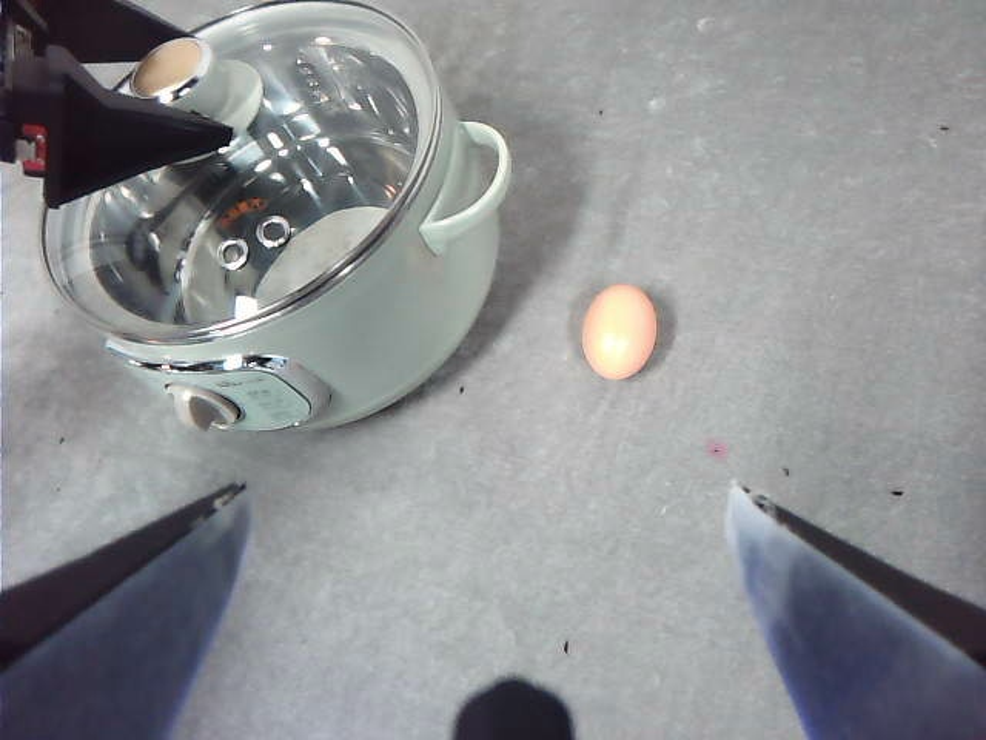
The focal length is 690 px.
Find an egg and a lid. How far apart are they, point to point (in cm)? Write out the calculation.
Egg: at (621, 316), depth ≈ 39.5 cm
Lid: at (193, 250), depth ≈ 44.5 cm
Difference in the image plane ≈ 26.9 cm
Depth difference = 44.5 - 39.5 = 5.0 cm
Straight-line distance = √(difference in the image plane² + depth difference²) = √(26.9² + 5.0²) = 27.4 cm
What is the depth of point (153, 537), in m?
0.102
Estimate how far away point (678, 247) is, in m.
0.448
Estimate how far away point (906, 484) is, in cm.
35.2
